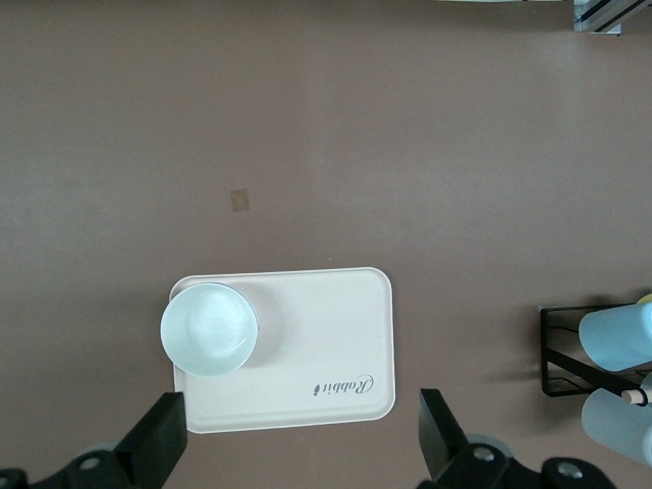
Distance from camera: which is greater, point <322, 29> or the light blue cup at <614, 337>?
point <322, 29>
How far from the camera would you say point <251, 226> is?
21.6 inches
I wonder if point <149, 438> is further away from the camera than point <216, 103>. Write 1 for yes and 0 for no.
0
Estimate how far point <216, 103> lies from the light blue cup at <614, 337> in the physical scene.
23.2 inches
